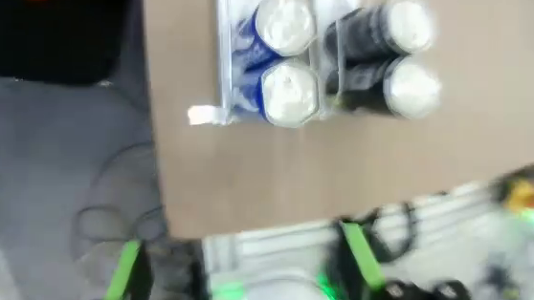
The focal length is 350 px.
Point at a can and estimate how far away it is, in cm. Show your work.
Pixel: (278, 93)
Endpoints: (276, 61), (276, 124)
Size in pixels = 124 − 61 = 63 px
Physical size ≈ 4.7 cm
Depth = focal length × physical size / size in pixels = 350 × 4.7 / 63 = 26.1 cm
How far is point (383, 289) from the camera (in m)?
0.094
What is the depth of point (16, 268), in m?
1.235
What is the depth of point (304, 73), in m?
0.254
